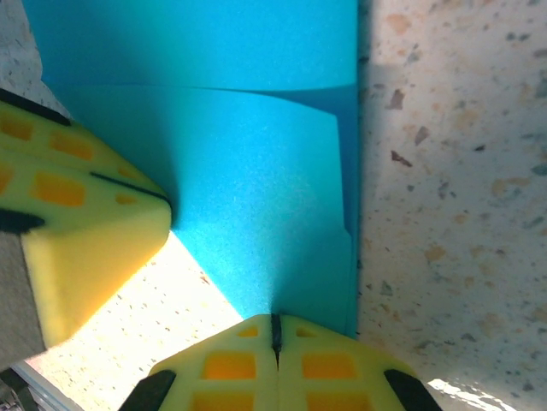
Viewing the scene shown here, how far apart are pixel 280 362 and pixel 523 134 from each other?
0.187 feet

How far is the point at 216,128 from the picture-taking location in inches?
2.99

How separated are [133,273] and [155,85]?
0.049 meters

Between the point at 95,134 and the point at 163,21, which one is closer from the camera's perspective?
the point at 163,21

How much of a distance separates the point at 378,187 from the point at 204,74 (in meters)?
0.044

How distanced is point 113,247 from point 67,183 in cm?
1.7

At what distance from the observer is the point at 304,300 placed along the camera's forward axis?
8.4cm

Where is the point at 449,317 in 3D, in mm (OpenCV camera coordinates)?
(35, 22, 67)

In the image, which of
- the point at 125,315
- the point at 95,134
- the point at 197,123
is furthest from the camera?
the point at 125,315

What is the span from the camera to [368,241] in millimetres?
69

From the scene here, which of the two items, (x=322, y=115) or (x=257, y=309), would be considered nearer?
(x=322, y=115)

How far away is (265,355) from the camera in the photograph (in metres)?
0.068

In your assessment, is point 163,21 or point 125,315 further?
point 125,315

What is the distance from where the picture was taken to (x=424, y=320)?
0.231 feet

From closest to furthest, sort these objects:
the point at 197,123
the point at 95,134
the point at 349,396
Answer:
the point at 349,396 < the point at 197,123 < the point at 95,134

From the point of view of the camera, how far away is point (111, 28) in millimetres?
80

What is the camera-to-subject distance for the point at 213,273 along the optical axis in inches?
3.91

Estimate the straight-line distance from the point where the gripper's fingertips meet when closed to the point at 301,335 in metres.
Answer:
0.017

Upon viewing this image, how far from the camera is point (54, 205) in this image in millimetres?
65

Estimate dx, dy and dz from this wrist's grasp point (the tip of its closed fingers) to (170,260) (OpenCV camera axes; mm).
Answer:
(-35, -18, 16)

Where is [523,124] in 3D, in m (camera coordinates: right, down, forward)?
(0.037, -0.012, 0.049)

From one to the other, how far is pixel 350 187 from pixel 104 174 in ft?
0.199

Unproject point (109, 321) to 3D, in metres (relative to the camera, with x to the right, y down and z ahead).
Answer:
(-0.076, 0.052, 0.154)

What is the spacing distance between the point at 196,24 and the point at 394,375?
3.09 inches

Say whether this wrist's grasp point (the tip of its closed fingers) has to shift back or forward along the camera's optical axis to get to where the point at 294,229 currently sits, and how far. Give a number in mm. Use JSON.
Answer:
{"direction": "back", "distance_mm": 17}

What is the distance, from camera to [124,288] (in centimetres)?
13.4

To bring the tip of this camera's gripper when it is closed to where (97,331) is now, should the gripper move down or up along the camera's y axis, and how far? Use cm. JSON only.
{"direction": "down", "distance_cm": 2.7}
